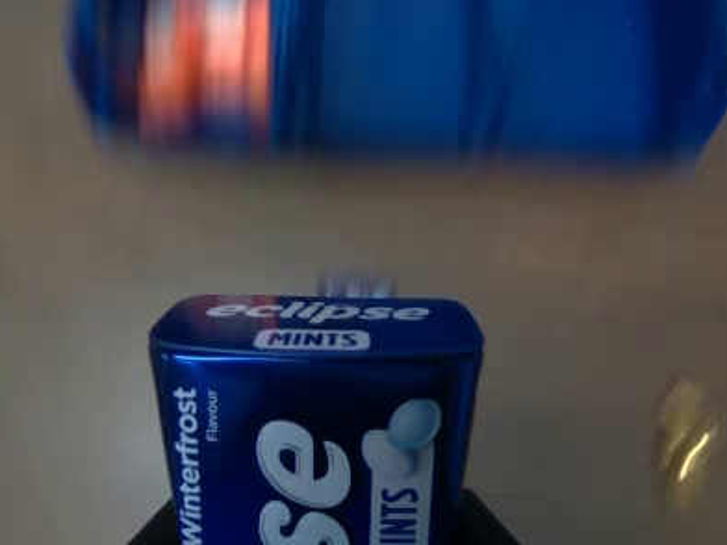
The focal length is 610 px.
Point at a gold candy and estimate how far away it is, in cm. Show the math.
Position in the image: (687, 421)
Opposite edges: (688, 379), (688, 506)
Apparent size = 506 - 379 = 127 px
Actual size: about 6.1 cm
Distance from the camera = focal length * actual size / apparent size = 610 * 6.1 / 127 = 29.3 cm
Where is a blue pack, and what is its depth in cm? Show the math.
Position in the image: (316, 386)
Opposite edges: (169, 465), (464, 465)
Apparent size = 464 - 169 = 295 px
Actual size: about 3.0 cm
Distance from the camera = focal length * actual size / apparent size = 610 * 3.0 / 295 = 6.2 cm
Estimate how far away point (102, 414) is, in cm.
31.2
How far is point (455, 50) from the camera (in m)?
0.31
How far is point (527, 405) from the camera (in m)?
0.30
